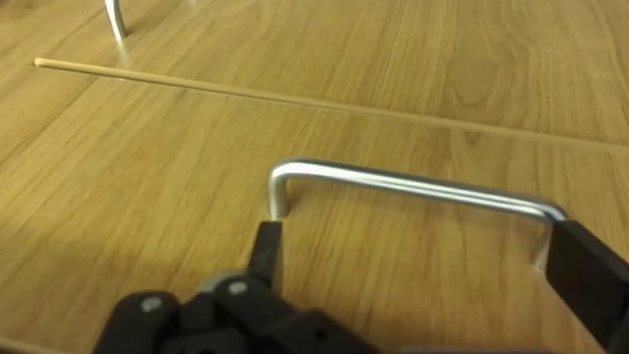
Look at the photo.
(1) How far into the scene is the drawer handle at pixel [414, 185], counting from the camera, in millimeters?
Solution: 171 mm.
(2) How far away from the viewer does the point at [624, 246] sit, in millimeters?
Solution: 191 mm.
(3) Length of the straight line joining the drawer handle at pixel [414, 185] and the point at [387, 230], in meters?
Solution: 0.032 m.
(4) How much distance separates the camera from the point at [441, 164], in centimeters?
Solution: 22.5 cm.
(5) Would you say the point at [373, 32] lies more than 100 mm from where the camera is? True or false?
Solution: True.
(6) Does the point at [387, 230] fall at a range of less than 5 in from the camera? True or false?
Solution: False.
